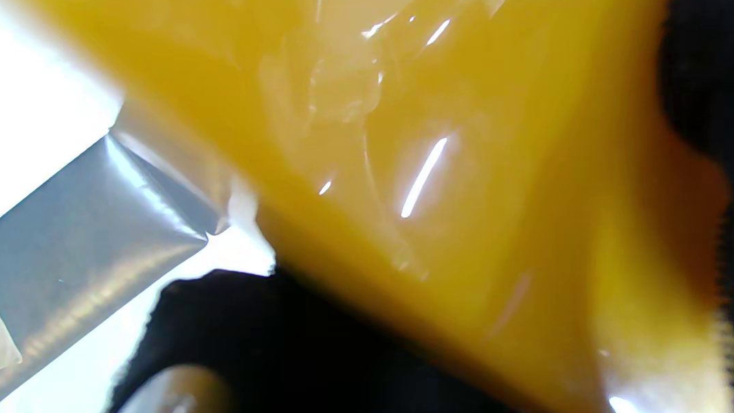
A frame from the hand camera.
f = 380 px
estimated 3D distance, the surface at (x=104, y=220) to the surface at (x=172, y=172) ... 10 cm
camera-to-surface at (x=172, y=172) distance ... 47 cm
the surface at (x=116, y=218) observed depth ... 47 cm
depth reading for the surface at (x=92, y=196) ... 47 cm
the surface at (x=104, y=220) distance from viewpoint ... 47 cm
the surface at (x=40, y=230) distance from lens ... 46 cm
